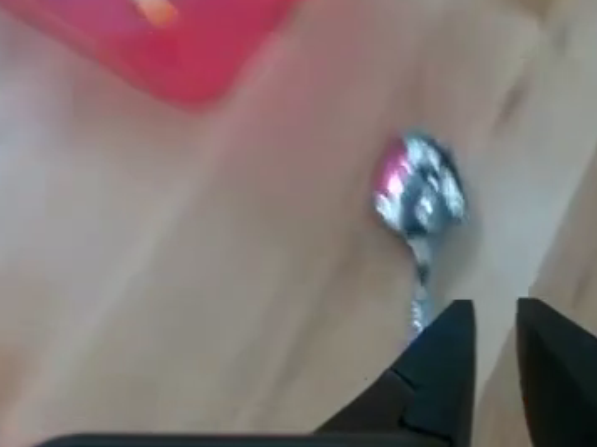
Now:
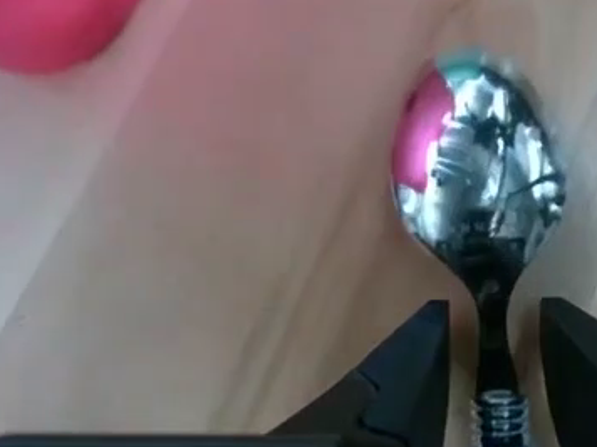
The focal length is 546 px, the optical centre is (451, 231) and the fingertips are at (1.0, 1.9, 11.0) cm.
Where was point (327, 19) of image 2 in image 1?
[344, 94]
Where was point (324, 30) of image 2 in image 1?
[342, 100]
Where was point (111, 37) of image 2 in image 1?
[225, 91]
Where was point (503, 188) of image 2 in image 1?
[433, 201]
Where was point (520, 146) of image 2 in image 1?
[443, 180]
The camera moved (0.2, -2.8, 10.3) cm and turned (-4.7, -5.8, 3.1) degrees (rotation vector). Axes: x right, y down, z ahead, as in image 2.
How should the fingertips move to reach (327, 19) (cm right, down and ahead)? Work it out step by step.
Same point in image 1: (344, 94)
Lens distortion: small
Corrected for the turn = (344, 94) rotated by (4.7, 5.8, -3.1) degrees = (390, 52)
Disparity in x = 390 - 327 = 63 px
Pixels from centre = 390 - 451 = -61 px
Depth = (focal length * move right - pixels from centre * move ahead) / disparity = (546 * 0.2 - (-61) * 10.3) / 63 = (109.2 - (-628.3)) / 63 = 737.5 / 63 = 11.7 cm
Right of the camera = (x - centre x) * depth / focal length = (327 - 451) * 11.7 / 546 = -2.7 cm
Down from the camera = (y - centre y) * depth / focal length = (19 - 231) * 11.7 / 546 = -4.5 cm
Offset = (right, down, depth) - fingertips = (-2.7, -4.5, 11.7) - (1.0, 1.9, 11.0) = (-3.7, -6.4, 0.7) cm
Would the fingertips close on that exact spot? no
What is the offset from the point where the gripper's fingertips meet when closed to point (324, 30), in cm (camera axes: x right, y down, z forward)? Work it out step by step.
Same point in image 1: (342, 100)
Lens distortion: small
Corrected for the turn = (342, 100) rotated by (4.7, 5.8, -3.1) degrees = (389, 59)
Disparity in x = 389 - 324 = 65 px
Pixels from centre = 389 - 451 = -62 px
Depth = (focal length * move right - pixels from centre * move ahead) / disparity = (546 * 0.2 - (-62) * 10.3) / 65 = (109.2 - (-638.6)) / 65 = 747.8 / 65 = 11.5 cm
Right of the camera = (x - centre x) * depth / focal length = (324 - 451) * 11.5 / 546 = -2.7 cm
Down from the camera = (y - centre y) * depth / focal length = (30 - 231) * 11.5 / 546 = -4.2 cm
Offset = (right, down, depth) - fingertips = (-2.7, -4.2, 11.5) - (1.0, 1.9, 11.0) = (-3.7, -6.1, 0.5) cm
Would the fingertips close on that exact spot? no
